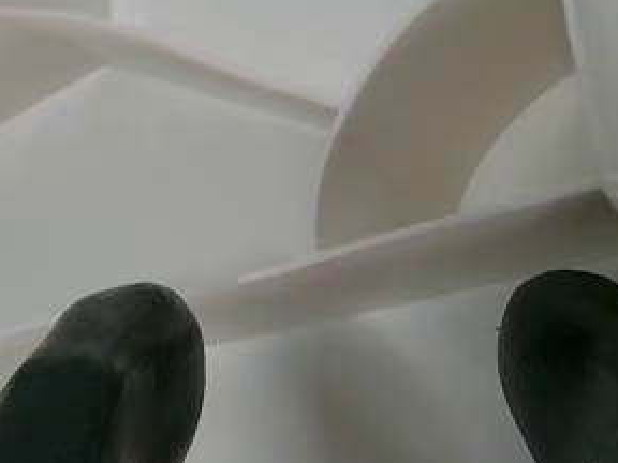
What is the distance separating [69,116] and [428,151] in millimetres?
84

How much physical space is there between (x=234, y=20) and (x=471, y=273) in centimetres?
6.6

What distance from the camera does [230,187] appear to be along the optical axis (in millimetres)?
146

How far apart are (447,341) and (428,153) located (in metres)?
0.026

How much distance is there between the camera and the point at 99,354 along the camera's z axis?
76 millimetres

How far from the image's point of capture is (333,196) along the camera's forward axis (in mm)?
124

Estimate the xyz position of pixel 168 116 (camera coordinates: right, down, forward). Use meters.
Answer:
(-0.025, -0.021, 0.158)

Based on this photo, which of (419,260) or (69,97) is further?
(69,97)

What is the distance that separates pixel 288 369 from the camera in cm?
13.6

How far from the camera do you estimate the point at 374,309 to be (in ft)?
0.423

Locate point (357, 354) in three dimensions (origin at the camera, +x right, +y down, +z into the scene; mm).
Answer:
(7, 18, 130)

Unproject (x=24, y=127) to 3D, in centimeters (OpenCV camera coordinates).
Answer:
(-5.9, -2.2, 18.1)

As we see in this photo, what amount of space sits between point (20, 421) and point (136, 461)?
1.2 cm

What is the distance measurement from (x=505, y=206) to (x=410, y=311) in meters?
0.024

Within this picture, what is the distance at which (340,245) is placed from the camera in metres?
0.125

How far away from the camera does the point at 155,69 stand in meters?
0.161

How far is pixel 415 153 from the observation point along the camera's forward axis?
0.395ft

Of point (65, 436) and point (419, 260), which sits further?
point (419, 260)

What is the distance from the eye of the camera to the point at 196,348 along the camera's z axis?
9.8cm

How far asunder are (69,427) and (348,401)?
0.069 m

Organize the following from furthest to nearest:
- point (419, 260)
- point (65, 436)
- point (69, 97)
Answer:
point (69, 97)
point (419, 260)
point (65, 436)

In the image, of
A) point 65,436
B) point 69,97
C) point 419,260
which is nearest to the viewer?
point 65,436

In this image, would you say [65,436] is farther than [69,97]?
No
